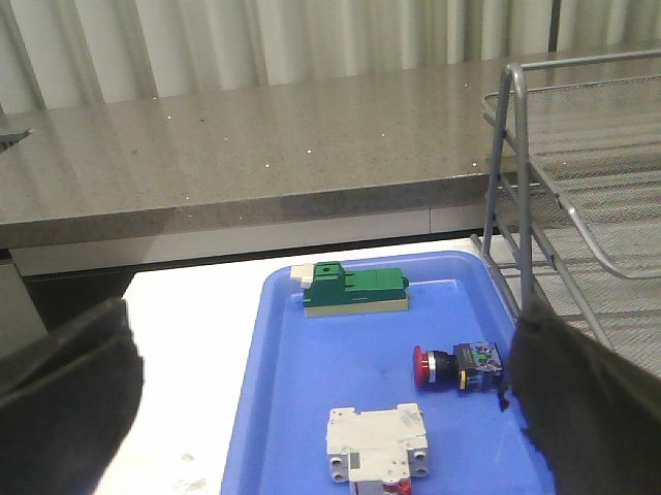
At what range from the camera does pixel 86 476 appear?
0.080 meters

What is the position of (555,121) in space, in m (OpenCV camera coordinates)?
(0.263, -0.122, 0.600)

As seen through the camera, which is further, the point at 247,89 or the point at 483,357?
the point at 247,89

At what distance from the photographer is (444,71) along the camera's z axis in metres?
1.126

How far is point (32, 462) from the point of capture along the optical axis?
2.68 inches

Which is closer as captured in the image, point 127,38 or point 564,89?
point 564,89

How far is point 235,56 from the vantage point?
1179 mm

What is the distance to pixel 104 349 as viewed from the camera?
0.082 metres

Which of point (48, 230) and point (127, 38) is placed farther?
point (127, 38)

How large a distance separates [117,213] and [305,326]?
0.995ft

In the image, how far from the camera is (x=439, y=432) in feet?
1.407

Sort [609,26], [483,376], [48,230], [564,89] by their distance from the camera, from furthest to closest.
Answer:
[609,26], [48,230], [564,89], [483,376]

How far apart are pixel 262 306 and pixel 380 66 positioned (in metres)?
0.812

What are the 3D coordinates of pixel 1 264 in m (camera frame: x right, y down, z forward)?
(-0.458, 0.055, 0.709)

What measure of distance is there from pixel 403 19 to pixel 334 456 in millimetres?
980

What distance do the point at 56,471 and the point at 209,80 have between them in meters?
1.231

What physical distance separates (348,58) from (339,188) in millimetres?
605

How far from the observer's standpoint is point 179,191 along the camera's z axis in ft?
2.335

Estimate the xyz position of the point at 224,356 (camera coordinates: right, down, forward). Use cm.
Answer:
(-11.5, 14.2, 54.5)

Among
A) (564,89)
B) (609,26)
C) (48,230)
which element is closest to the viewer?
(564,89)

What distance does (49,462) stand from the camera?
71 mm

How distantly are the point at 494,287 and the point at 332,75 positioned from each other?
2.630ft

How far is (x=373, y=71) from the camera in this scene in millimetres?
1204
